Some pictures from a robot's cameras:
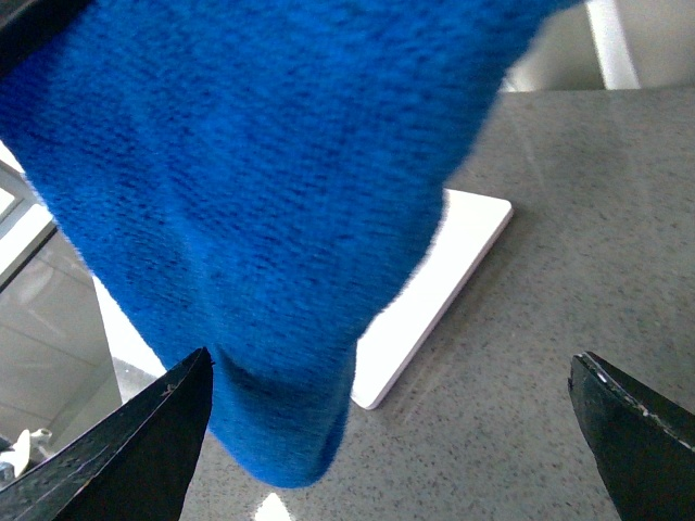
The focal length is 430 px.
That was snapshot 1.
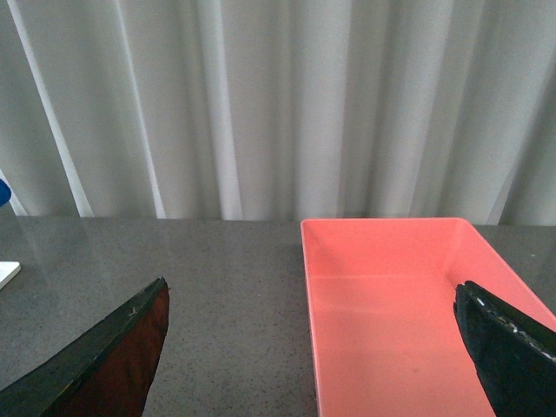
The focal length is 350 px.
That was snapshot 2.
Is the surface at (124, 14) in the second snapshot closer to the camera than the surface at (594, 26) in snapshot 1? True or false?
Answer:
False.
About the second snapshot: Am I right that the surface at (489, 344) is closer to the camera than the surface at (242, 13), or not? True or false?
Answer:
True.
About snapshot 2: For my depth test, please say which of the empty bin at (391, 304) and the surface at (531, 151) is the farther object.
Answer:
The surface at (531, 151).
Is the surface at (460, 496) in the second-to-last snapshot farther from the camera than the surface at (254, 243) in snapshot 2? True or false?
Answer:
False.
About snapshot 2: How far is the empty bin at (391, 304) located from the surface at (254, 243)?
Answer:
Roughly 26.0 cm.
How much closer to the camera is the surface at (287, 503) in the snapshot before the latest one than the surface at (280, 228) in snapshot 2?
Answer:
29.4 cm.
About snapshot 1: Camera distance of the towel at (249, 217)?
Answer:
Roughly 7.3 cm.
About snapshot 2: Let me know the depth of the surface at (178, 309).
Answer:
Roughly 49.2 cm.
